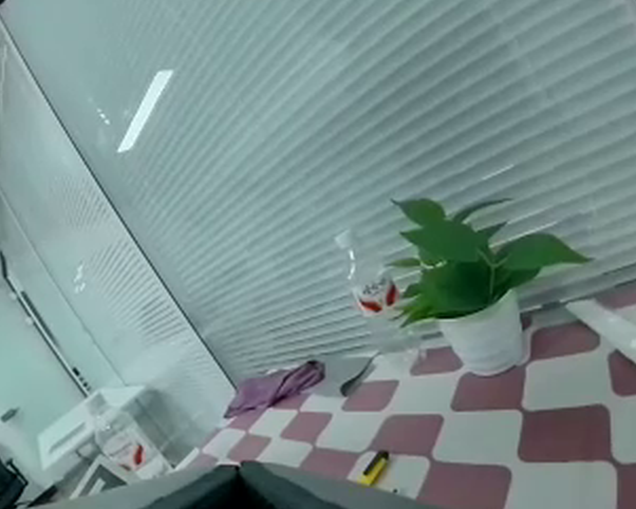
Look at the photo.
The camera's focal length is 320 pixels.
**Question:** How far from the camera would you say pixel (235, 309) is? Tell me briefly.
**Answer:** About 78.4 cm from the camera.

**Question:** Which is nearest the camera out of pixel (237, 277) and pixel (413, 134)? Tell me briefly.
**Answer:** Pixel (413, 134) is closer to the camera.

**Question:** is pixel (307, 389) more distant from the lens than pixel (241, 265)
(yes/no)
**Answer:** no

